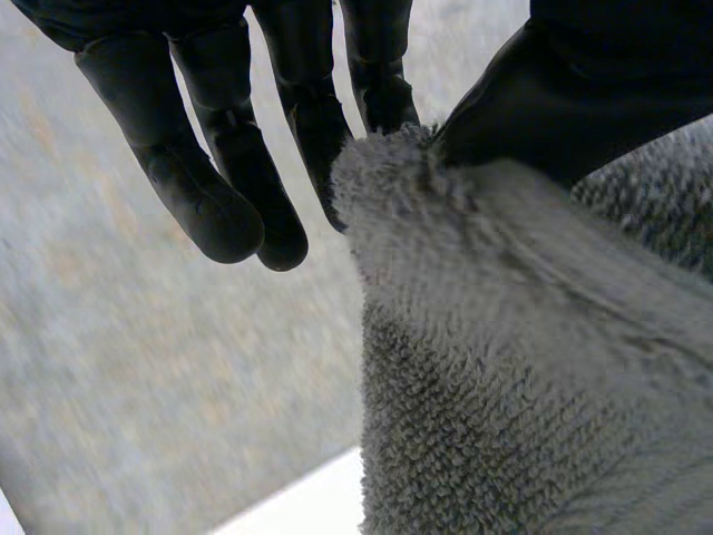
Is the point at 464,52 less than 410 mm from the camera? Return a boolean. false
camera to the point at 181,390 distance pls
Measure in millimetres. 600 mm
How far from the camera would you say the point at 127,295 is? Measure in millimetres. 589 mm
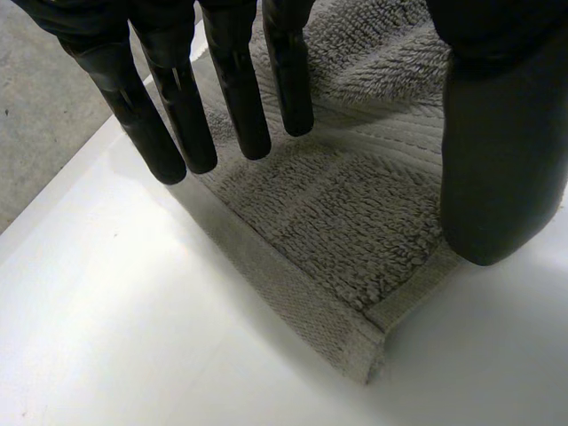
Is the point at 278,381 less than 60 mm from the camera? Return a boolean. false
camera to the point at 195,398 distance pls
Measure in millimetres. 156 mm
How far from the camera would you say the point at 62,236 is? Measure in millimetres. 337 mm
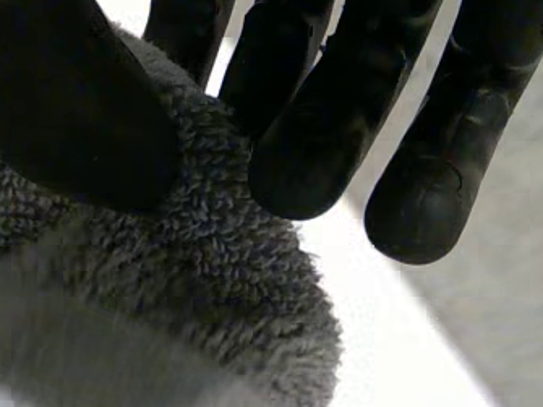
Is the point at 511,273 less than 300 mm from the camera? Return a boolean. false
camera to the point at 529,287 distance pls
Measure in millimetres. 631 mm
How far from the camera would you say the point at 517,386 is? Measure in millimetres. 644 mm
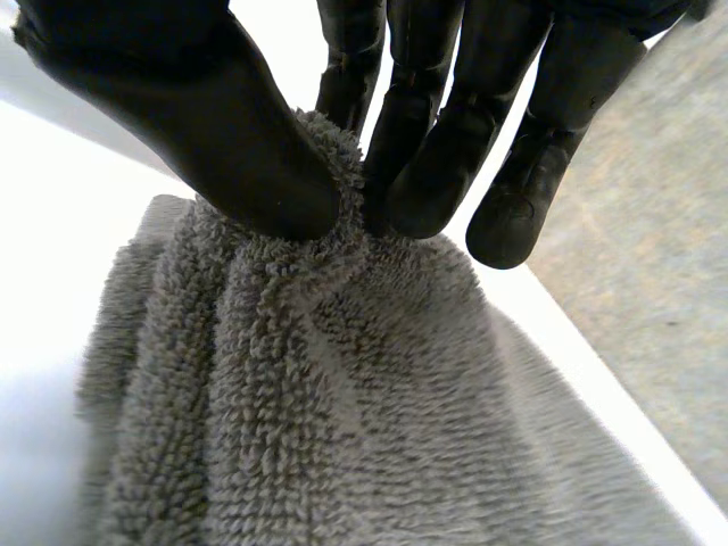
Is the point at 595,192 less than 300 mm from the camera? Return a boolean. false
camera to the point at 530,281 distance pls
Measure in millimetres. 691 mm
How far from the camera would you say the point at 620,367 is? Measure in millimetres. 601 mm
